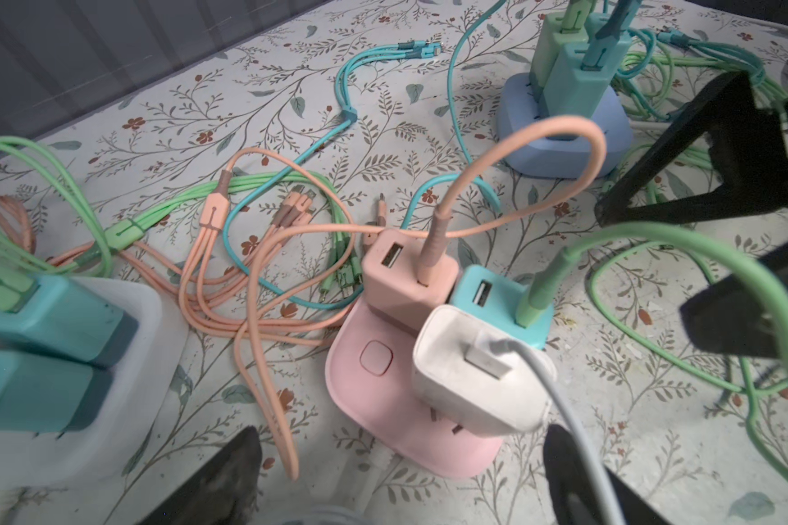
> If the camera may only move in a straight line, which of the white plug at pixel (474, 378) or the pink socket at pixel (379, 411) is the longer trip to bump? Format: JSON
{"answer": "the pink socket"}
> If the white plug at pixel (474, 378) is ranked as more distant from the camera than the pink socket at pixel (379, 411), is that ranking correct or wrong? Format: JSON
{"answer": "wrong"}
